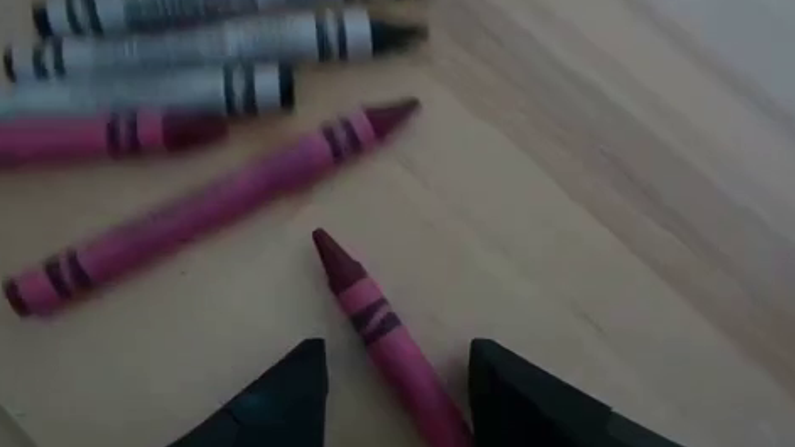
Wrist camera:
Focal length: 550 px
Which side of the purple-magenta crayon at [22, 144], right or left from the camera's view, can a gripper come in from sideways with no risk of bumping the grey crayon at [232, 90]?
left
Numbering the items starting from the image's left edge, which gets number 1, the magenta crayon at [146, 238] or the purple-magenta crayon at [22, 144]?
the purple-magenta crayon
